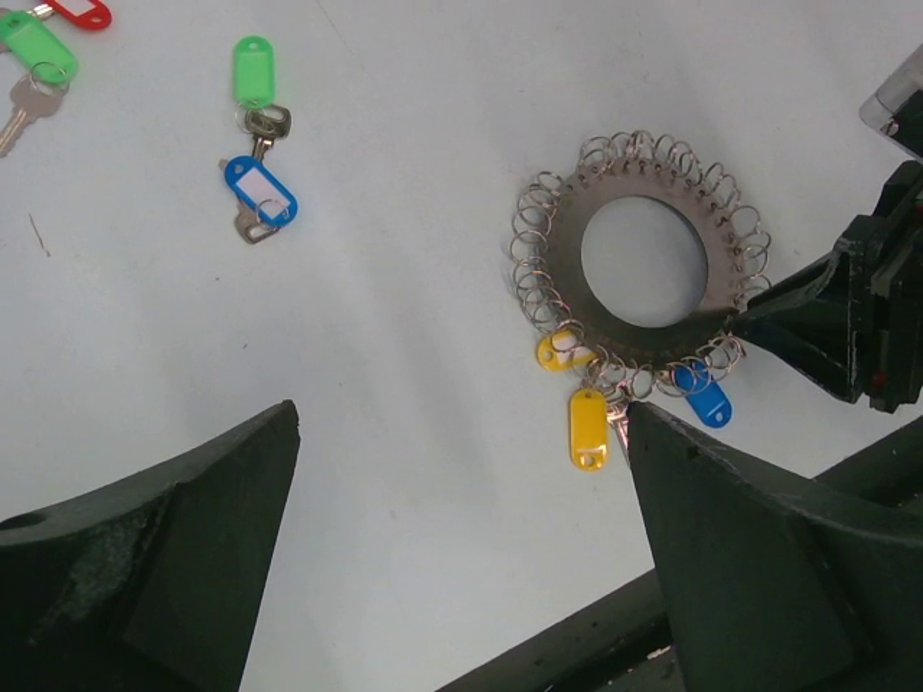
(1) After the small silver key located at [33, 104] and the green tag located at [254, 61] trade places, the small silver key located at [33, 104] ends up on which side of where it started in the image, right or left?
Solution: right
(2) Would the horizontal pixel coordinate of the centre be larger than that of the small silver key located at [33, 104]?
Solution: yes
